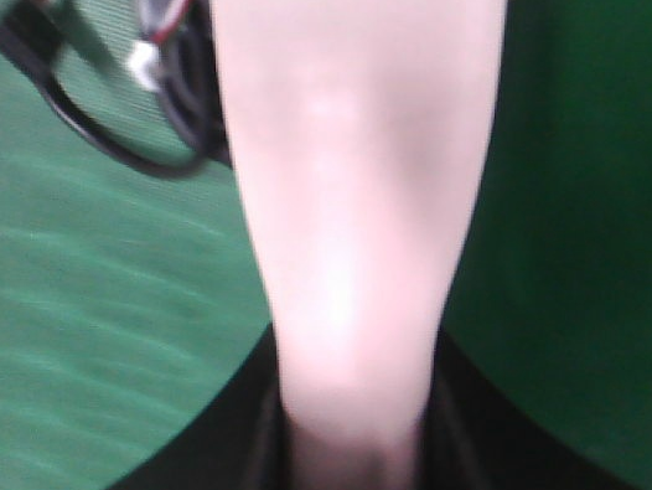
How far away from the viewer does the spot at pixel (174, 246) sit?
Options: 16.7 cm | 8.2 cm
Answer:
16.7 cm
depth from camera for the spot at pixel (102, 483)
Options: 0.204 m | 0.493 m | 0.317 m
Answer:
0.204 m
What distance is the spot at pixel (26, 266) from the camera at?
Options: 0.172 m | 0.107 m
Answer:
0.172 m
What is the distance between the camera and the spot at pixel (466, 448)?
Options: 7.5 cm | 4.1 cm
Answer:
7.5 cm
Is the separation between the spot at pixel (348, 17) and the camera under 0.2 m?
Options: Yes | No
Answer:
Yes
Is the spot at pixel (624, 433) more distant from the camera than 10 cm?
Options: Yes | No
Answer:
Yes
